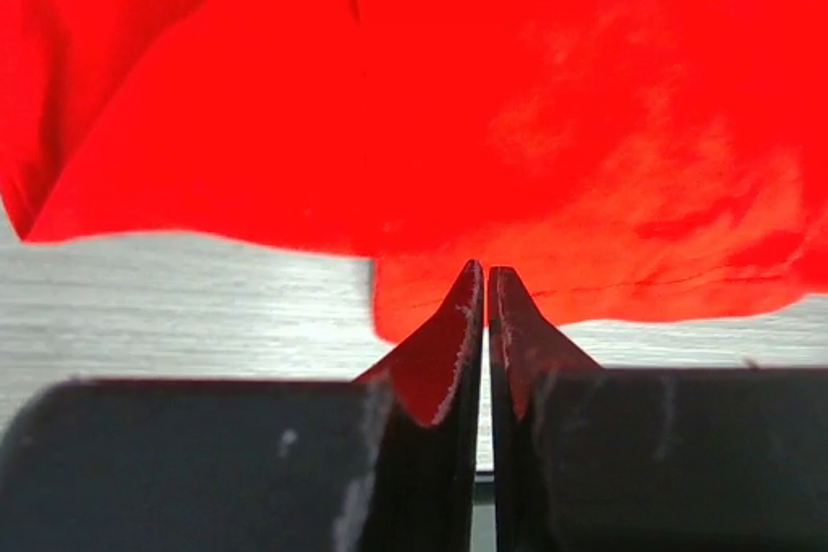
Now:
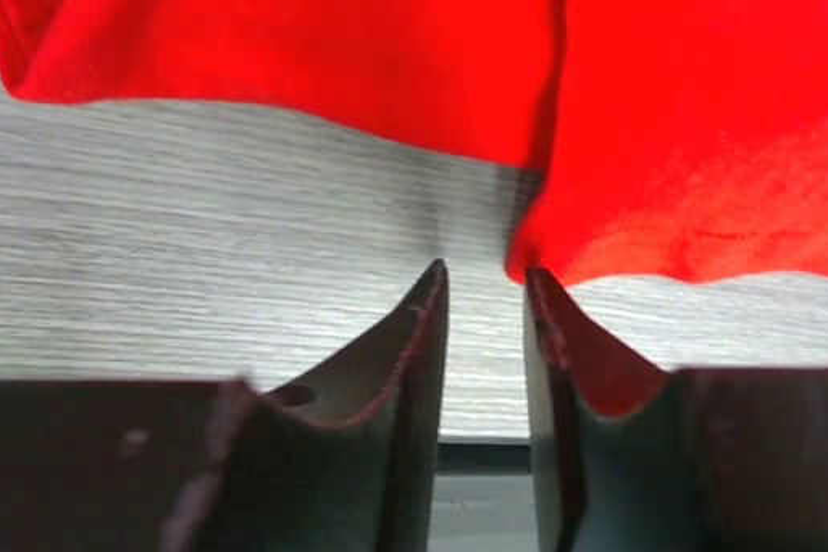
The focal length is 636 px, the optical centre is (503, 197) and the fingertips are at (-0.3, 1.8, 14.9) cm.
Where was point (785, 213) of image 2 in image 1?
[570, 274]
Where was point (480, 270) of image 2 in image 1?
[357, 333]
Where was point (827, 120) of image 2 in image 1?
[570, 207]
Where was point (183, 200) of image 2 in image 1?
[132, 298]
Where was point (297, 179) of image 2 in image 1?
[211, 277]
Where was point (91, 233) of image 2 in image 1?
[69, 325]
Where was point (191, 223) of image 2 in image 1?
[139, 313]
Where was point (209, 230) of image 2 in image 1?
[152, 317]
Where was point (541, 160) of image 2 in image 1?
[370, 249]
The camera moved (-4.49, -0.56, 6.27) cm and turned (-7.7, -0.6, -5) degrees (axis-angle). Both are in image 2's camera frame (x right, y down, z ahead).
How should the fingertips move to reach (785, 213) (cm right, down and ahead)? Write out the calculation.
In image 1: (570, 274)
Lens distortion: small
With the camera's turn undone = (570, 274) rotated by (7.7, 0.6, 5) degrees = (573, 194)
Shift in x = 573 - 785 = -212 px
Pixels from centre = 573 - 503 = 70 px
Depth = (focal length * move right - pixels from centre * move ahead) / shift = (636 * (-4.49) - 70 * 6.27) / (-212) = (-2855.64 - 438.9) / (-212) = -3294.54 / (-212) = 15.5 cm
Right of the camera = (x - centre x) * depth / focal length = (785 - 503) * 15.5 / 636 = 6.9 cm
Down from the camera = (y - centre y) * depth / focal length = (213 - 197) * 15.5 / 636 = 0.4 cm
Offset = (right, down, depth) - fingertips = (6.9, 0.4, 15.5) - (-0.3, 1.8, 14.9) = (7.2, -1.4, 0.6) cm
Between the fingers? no
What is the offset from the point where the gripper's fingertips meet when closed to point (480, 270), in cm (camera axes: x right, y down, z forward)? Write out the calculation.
In image 1: (357, 333)
Lens distortion: small
With the camera's turn undone = (357, 333) rotated by (7.7, 0.6, 5) degrees = (359, 233)
Shift in x = 359 - 480 = -121 px
Pixels from centre = 359 - 503 = -144 px
Depth = (focal length * move right - pixels from centre * move ahead) / shift = (636 * (-4.49) - (-144) * 6.27) / (-121) = (-2855.64 - (-902.88)) / (-121) = -1952.76 / (-121) = 16.1 cm
Right of the camera = (x - centre x) * depth / focal length = (480 - 503) * 16.1 / 636 = -0.6 cm
Down from the camera = (y - centre y) * depth / focal length = (270 - 197) * 16.1 / 636 = 1.8 cm
Offset = (right, down, depth) - fingertips = (-0.6, 1.8, 16.1) - (-0.3, 1.8, 14.9) = (-0.3, 0.0, 1.2) cm
Between the fingers? maybe
